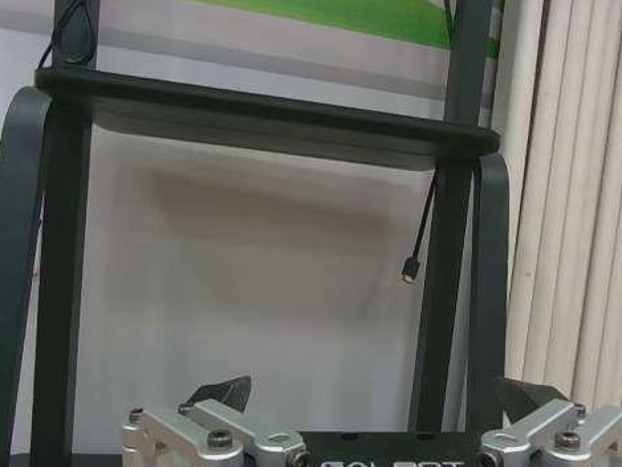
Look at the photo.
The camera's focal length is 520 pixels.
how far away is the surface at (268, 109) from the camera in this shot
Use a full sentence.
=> In this image, the depth of the surface at (268, 109) is roughly 537 millimetres.
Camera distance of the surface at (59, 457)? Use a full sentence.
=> Seen from the camera, the surface at (59, 457) lies at a depth of 688 millimetres.
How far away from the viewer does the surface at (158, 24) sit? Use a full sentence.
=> Looking through the camera, the surface at (158, 24) is about 804 millimetres away.
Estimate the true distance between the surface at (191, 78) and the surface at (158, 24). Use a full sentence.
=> The direct distance between the surface at (191, 78) and the surface at (158, 24) works out to 88 millimetres.
